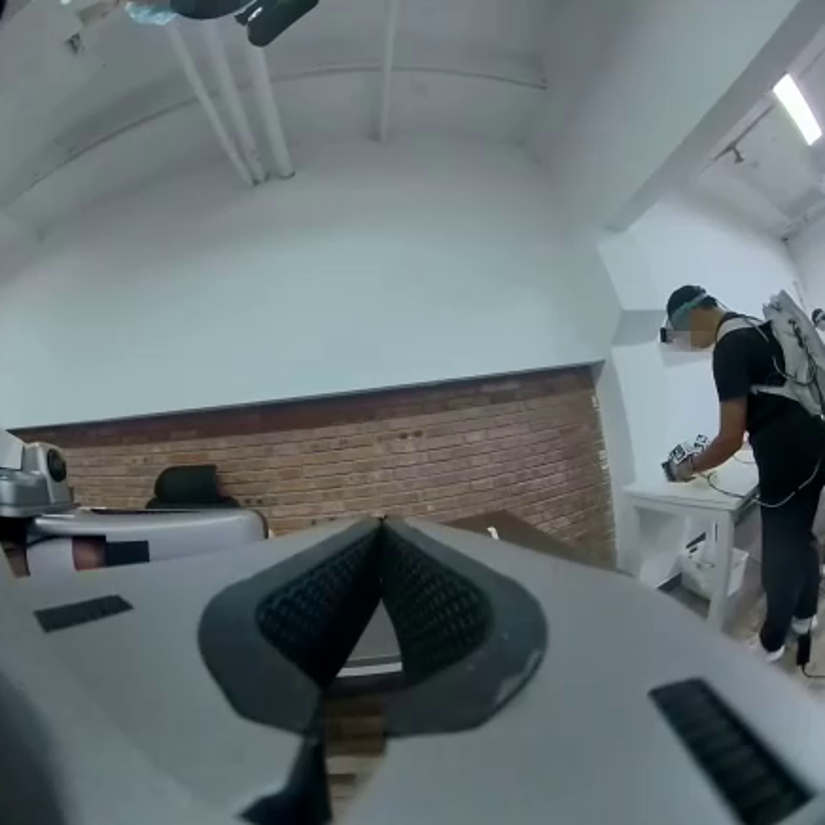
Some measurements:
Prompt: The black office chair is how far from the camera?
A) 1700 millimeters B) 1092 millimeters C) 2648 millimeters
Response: B)

